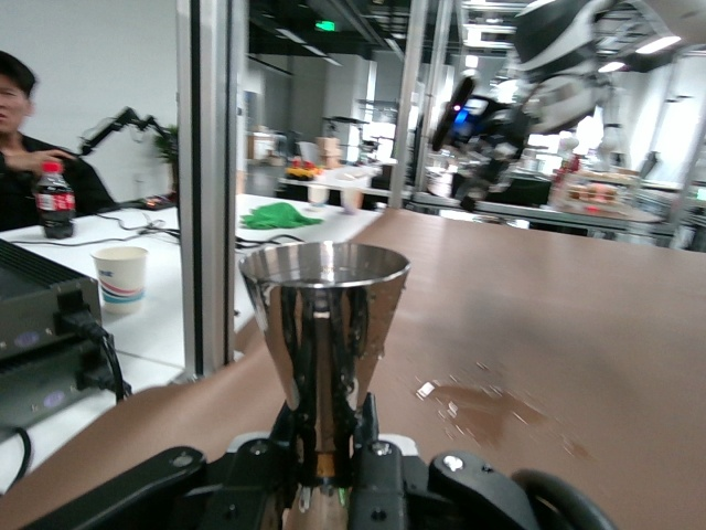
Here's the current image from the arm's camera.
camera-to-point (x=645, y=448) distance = 41 cm
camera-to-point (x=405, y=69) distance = 142 cm
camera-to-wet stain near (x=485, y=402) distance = 46 cm
